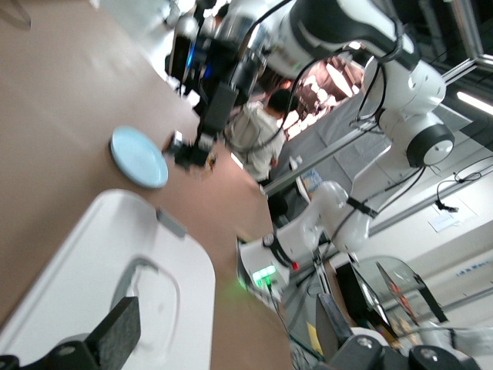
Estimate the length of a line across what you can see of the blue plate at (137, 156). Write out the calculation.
Physical size ≈ 18.4 cm
Edges: (113, 133), (164, 184)
Size in pixels = sqrt((164 - 113)^2 + (184 - 133)^2) = 72 px
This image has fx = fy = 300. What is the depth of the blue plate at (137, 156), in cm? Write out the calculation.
Depth = focal length * physical size / size in pixels = 300 * 18.4 / 72 = 76.7 cm
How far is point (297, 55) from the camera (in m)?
0.476
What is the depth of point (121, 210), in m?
0.426
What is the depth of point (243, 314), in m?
0.839
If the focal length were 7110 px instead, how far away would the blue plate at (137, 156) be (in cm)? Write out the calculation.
Depth = focal length * physical size / size in pixels = 7110 * 18.4 / 72 = 1817.0 cm
